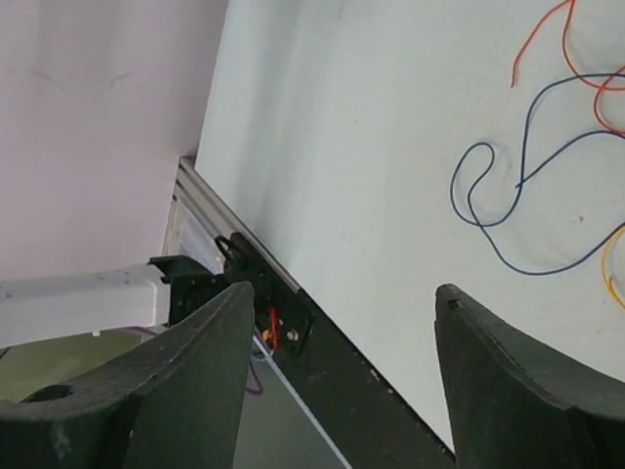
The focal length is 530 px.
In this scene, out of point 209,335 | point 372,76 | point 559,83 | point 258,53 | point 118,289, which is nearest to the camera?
point 209,335

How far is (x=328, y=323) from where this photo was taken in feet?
1.989

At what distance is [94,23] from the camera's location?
0.708 meters

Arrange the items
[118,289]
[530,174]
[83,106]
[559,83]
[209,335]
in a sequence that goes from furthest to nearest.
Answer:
[83,106]
[118,289]
[530,174]
[559,83]
[209,335]

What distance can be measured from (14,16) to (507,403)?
76.1 cm

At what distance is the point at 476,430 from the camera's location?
0.329 feet

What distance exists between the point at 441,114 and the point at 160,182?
1.865 feet

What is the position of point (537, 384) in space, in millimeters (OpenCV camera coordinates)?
(33, 22, 76)

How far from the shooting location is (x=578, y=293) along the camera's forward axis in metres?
0.374

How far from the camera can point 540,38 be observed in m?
0.384

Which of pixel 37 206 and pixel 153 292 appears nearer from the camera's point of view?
pixel 153 292

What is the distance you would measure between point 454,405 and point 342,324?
1.560 feet

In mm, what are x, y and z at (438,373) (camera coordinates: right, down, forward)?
(117, 129, 485)

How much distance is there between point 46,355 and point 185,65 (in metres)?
0.530

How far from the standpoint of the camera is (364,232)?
0.552 meters

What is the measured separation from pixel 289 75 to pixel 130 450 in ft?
1.996

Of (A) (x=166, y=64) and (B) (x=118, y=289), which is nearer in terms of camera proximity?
(B) (x=118, y=289)

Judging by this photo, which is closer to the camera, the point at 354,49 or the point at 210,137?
the point at 354,49

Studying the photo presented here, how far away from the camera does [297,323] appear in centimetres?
64.9

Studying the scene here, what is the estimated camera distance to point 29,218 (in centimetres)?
81.0

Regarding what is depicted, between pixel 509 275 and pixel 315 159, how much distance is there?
27.3cm

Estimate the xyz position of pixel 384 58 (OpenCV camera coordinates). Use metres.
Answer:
(0.070, -0.171, 0.511)

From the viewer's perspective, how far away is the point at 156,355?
0.094 metres
